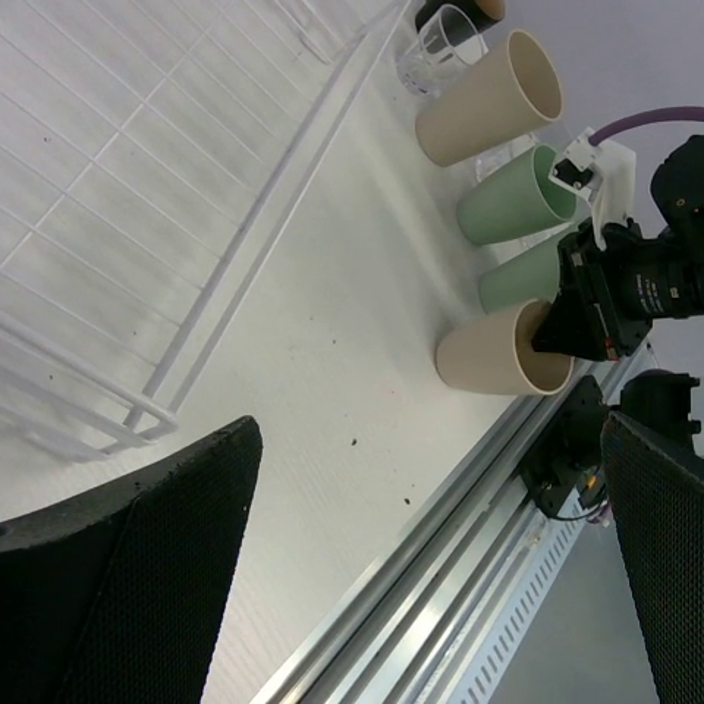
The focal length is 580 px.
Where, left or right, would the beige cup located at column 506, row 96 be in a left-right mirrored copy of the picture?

left

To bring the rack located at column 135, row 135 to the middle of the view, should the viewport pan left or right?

left

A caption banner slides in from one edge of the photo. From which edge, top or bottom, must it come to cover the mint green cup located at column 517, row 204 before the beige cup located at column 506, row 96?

bottom

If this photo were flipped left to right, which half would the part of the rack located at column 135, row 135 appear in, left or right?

right

